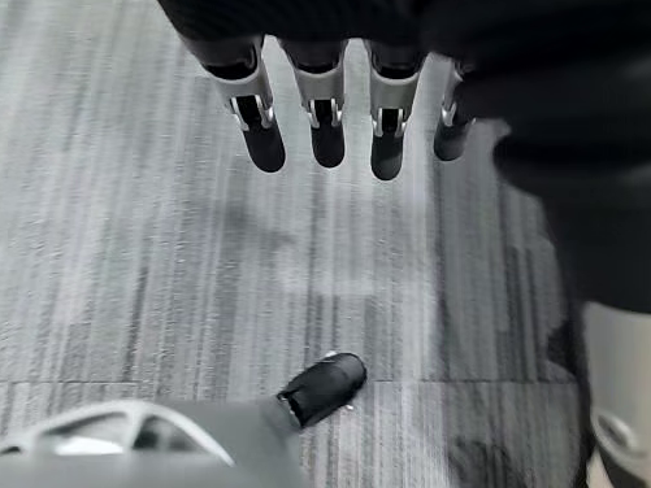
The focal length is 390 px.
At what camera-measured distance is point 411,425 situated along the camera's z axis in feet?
1.804

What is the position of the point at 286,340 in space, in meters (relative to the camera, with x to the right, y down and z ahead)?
(-0.056, 0.141, 0.571)

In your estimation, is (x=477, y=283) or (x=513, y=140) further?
(x=477, y=283)

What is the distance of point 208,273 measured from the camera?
1.939 feet

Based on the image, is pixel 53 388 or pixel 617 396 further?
pixel 53 388

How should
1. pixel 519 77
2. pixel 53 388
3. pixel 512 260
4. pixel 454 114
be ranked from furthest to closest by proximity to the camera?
pixel 512 260 → pixel 53 388 → pixel 454 114 → pixel 519 77

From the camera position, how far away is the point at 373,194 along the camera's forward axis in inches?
25.31

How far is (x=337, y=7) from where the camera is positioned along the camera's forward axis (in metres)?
0.073

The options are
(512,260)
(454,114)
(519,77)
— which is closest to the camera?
(519,77)

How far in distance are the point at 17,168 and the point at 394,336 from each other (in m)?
0.610

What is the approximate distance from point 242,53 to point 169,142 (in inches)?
23.11

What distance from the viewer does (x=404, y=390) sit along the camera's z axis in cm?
56.2

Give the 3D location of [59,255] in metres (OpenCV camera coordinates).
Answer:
(-0.375, 0.016, 0.584)

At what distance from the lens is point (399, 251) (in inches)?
24.31

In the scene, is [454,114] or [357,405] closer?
[454,114]

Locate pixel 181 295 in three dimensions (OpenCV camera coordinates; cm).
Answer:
(-20.6, 7.4, 58.0)

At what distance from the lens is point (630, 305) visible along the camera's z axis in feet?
0.199

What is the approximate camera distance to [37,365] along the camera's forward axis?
54.2cm

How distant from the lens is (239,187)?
63.1 centimetres

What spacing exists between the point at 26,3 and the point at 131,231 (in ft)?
1.475

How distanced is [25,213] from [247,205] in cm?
31.0

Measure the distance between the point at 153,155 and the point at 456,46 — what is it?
0.652 m

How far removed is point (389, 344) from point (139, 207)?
0.426 metres
